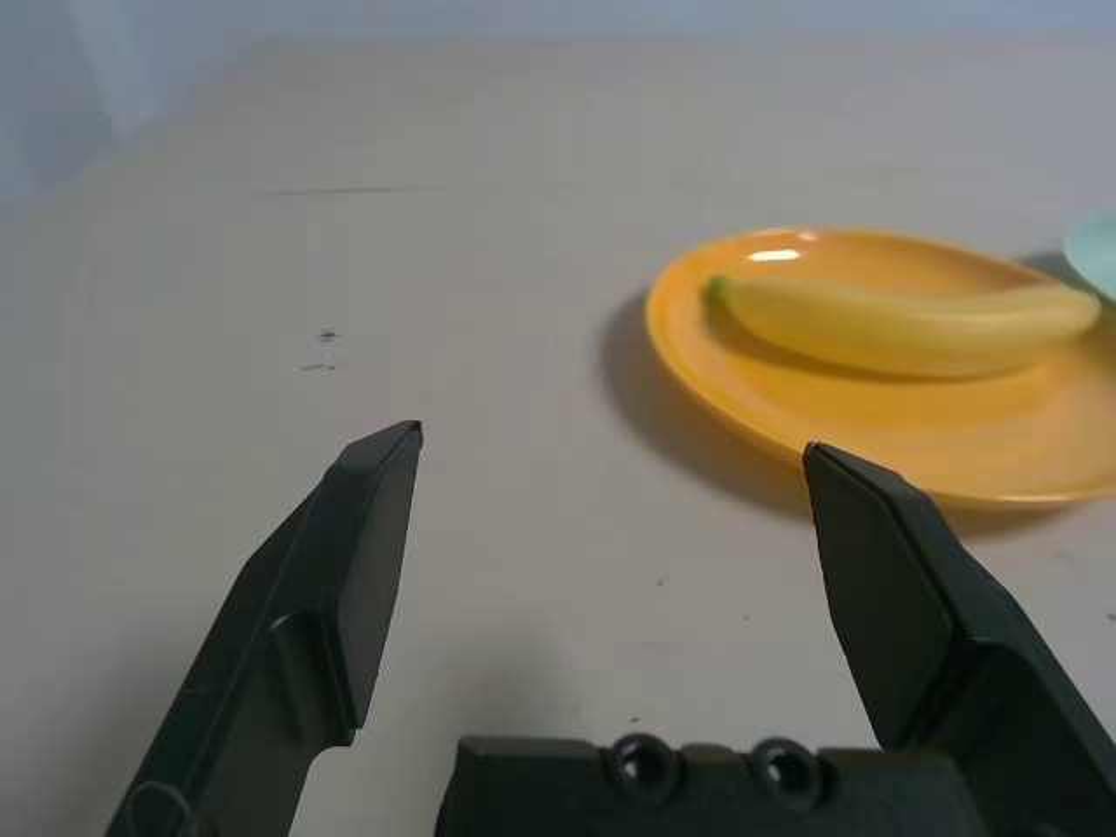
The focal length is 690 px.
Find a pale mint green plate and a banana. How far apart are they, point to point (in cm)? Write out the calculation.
Pale mint green plate: pixel (1090, 239), depth ≈ 30.6 cm
Banana: pixel (843, 323), depth ≈ 25.5 cm
Difference in the image plane ≈ 14.0 cm
Depth difference = 30.6 − 25.5 = 5.1 cm
Straight-line distance = √(difference in the image plane² + depth difference²) = √(14.0² + 5.1²) = 14.9 cm
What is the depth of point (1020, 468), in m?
0.22
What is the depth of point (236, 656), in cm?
7.4
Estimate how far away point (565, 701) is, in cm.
16.0
